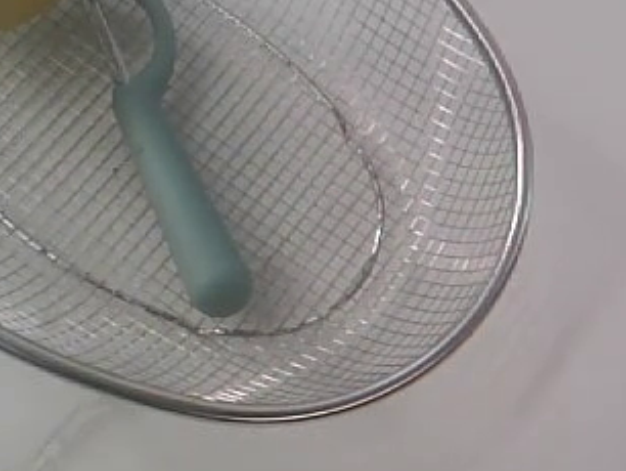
The peeler handle at (213, 273) width? No need to be exact. Roughly 19 mm.
What's the depth to the peeler handle at (213, 273)? No need to be exact. Maybe 375 mm.
Along its longest axis, how long is the peeler handle at (213, 273)? No need to be exact. 100 mm, roughly.
